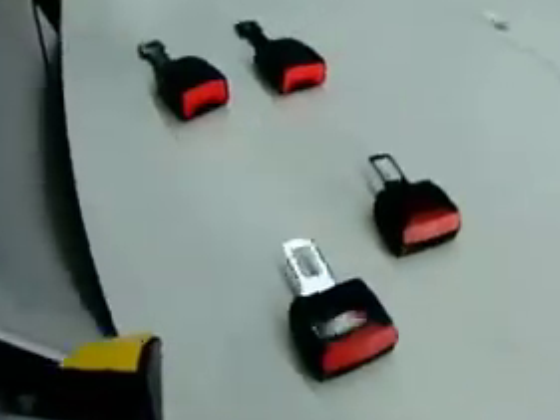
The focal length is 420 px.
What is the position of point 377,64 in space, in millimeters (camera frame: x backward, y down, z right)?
(-434, -160, 104)

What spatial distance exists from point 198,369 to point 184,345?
0.017 m

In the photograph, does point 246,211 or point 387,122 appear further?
point 387,122

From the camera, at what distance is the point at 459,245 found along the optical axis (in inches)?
11.08

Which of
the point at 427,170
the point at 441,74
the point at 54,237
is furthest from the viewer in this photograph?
the point at 441,74

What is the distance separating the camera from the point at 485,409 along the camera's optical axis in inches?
8.09

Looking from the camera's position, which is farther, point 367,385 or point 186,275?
point 186,275

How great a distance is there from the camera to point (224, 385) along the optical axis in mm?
219

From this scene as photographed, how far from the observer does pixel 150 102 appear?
1.222 feet

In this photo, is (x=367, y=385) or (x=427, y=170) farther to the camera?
(x=427, y=170)

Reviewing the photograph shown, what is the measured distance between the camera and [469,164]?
33.7cm

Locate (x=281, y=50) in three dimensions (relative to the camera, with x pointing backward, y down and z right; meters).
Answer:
(-0.385, -0.152, -0.002)

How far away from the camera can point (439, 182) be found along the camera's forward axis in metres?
0.322

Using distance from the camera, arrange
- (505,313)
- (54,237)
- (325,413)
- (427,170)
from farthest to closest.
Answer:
(427,170) → (54,237) → (505,313) → (325,413)

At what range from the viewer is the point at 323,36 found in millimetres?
468

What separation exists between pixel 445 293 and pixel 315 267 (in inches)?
3.42

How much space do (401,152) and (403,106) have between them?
2.73 inches

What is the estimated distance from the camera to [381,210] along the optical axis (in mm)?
282

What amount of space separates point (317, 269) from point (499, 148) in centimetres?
22.3

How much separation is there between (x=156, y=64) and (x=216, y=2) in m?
0.173

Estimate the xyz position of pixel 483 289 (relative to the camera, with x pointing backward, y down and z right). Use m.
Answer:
(-0.258, 0.057, 0.134)

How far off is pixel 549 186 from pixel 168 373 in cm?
34.1

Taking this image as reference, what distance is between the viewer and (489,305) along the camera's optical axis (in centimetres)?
25.1
